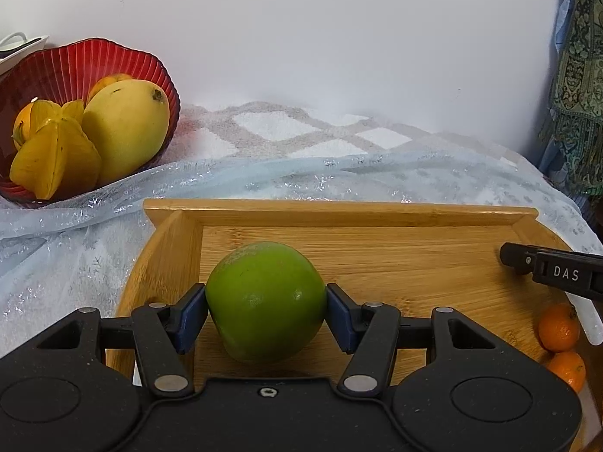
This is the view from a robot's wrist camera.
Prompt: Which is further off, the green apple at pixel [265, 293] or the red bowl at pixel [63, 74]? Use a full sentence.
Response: Of the green apple at pixel [265, 293] and the red bowl at pixel [63, 74], the camera is farther from the red bowl.

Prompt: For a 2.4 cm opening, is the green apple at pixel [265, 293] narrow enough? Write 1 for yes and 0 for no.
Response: 0

